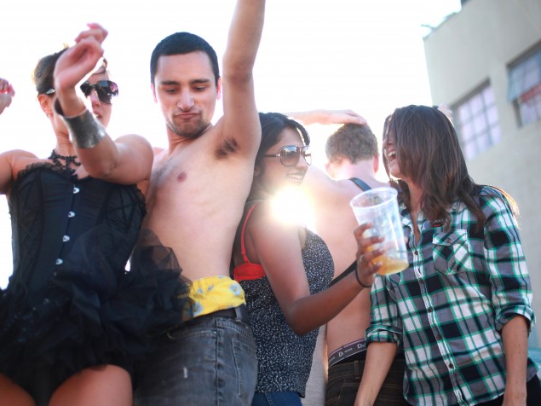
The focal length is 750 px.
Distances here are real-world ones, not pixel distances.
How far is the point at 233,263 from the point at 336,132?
5.09ft

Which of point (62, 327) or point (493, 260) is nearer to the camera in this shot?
point (62, 327)

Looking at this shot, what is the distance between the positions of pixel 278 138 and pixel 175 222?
81 cm

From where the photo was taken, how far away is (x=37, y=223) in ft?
8.26

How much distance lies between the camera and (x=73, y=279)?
7.34ft

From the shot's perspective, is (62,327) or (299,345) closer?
(62,327)

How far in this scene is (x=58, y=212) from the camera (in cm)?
252

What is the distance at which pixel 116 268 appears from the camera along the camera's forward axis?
2370mm

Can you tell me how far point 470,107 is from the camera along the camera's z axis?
47.4 feet

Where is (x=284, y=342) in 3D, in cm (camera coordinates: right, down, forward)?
(5, 55, 296)

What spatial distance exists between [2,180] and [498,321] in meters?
1.92

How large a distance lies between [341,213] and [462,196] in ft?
2.80

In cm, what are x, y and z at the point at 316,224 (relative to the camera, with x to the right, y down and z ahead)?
(25, 12, 402)

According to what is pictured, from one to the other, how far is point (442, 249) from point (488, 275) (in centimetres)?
20

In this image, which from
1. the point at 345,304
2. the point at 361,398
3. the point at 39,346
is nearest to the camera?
the point at 39,346

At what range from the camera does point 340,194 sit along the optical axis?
3.90 metres

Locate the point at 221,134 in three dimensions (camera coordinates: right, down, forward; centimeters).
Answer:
(-18, -25, 279)

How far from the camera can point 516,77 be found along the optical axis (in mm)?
13299

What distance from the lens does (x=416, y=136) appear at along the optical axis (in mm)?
3332

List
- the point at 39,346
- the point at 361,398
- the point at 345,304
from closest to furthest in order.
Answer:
1. the point at 39,346
2. the point at 345,304
3. the point at 361,398

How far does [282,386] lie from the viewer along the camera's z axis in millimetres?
2820

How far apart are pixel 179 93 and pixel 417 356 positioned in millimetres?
1438

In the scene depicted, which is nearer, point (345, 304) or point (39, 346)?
point (39, 346)
